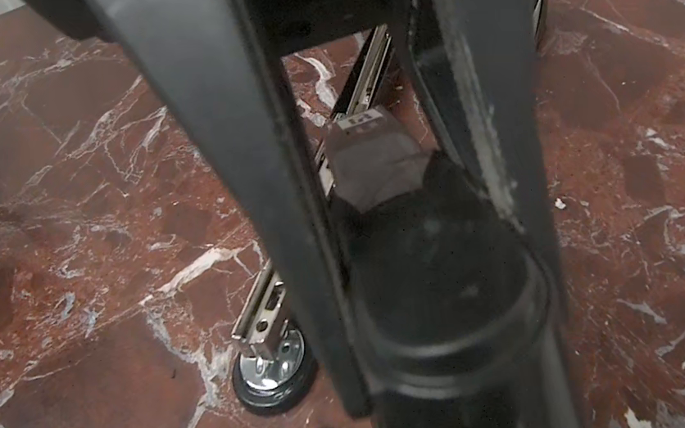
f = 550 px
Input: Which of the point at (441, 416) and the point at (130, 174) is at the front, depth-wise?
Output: It looks like the point at (441, 416) is nearer.
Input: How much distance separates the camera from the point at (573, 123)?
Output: Depth: 0.308 m.
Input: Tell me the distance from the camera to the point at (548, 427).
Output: Somewhere near 0.066 m.
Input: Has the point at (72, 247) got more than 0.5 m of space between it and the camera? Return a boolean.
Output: False
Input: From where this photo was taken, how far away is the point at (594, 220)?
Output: 0.267 m or so.
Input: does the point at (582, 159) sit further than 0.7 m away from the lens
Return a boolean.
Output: False
